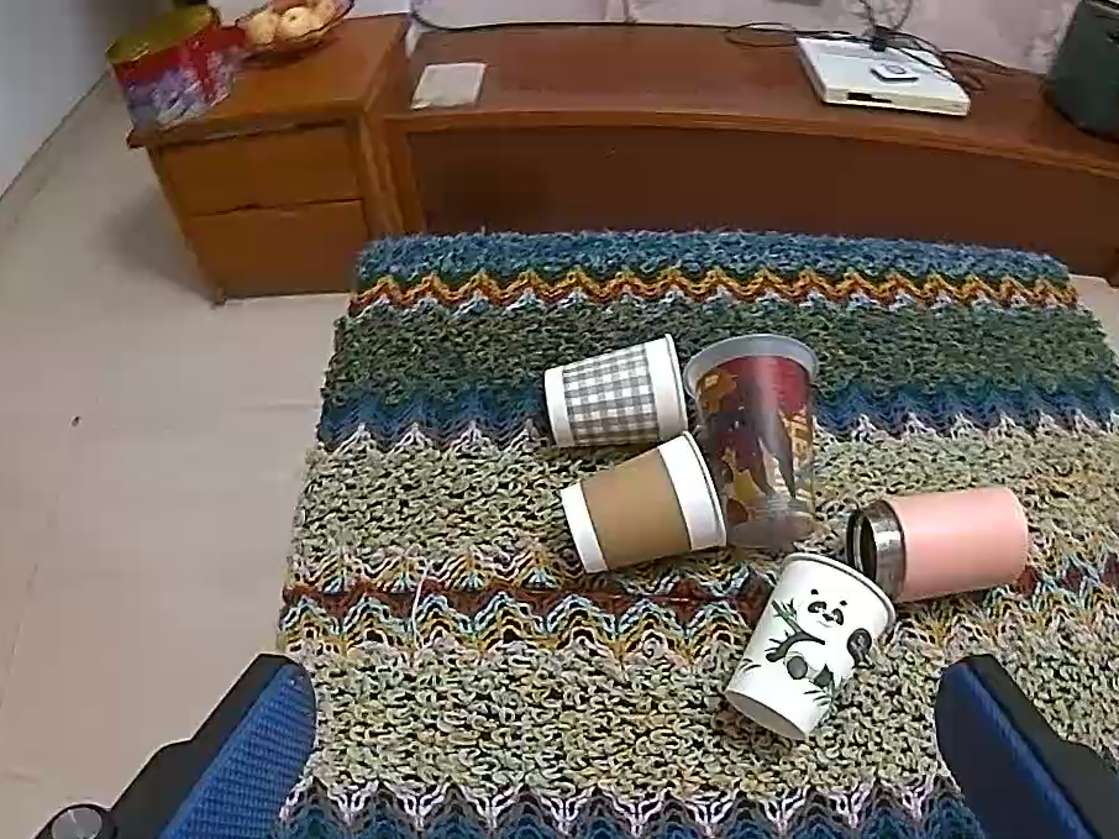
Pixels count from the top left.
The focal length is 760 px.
Left/right direction to push the pink steel tumbler to the brown-sleeved paper cup @ column 641, row 502: left.
Carrying the checked paper cup @ column 611, row 392 to the pink steel tumbler means a horizontal move to the right in the frame.
the on-screen vertical direction for getting the pink steel tumbler to the checked paper cup @ column 611, row 392 is up
Vertical direction of the white panda cup @ column 805, row 643 from the checked paper cup @ column 611, row 392 in the frame: down
If the checked paper cup @ column 611, row 392 were picked up and set down at the white panda cup @ column 805, row 643, it would have traveled across the image to the right.
the on-screen vertical direction for getting the white panda cup @ column 805, row 643 to the brown-sleeved paper cup @ column 641, row 502 is up
